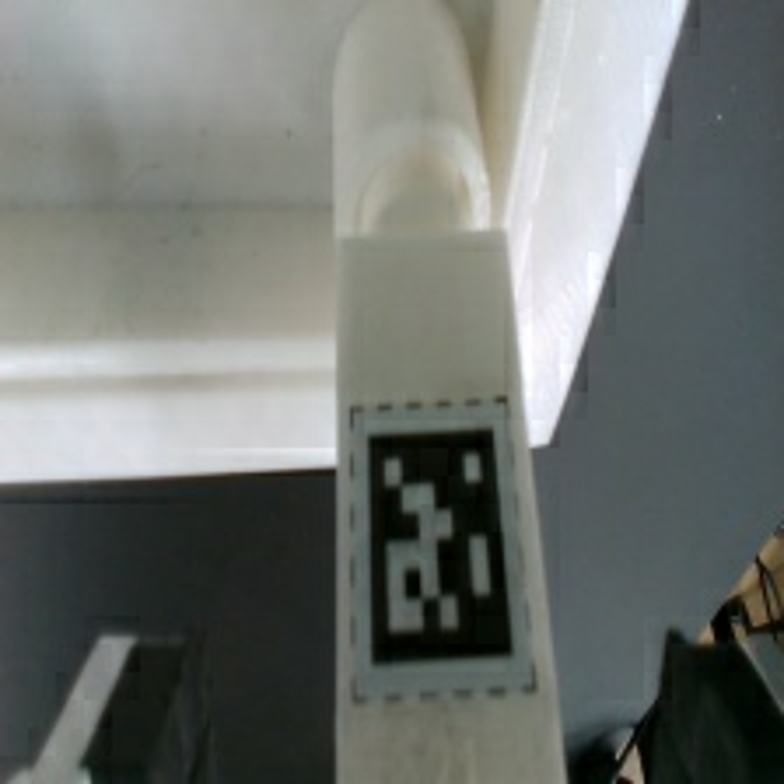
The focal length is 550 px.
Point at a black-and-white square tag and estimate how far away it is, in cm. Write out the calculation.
Location: (439, 600)
Opposite edges: (355, 553), (516, 546)
Size in pixels = √((516 − 355)² + (553 − 546)²) = 161 px
True size ≈ 2.4 cm
Depth = focal length × true size / size in pixels = 550 × 2.4 / 161 = 8.2 cm
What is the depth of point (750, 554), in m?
0.270
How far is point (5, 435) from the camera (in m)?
0.133
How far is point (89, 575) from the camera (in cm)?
22.3
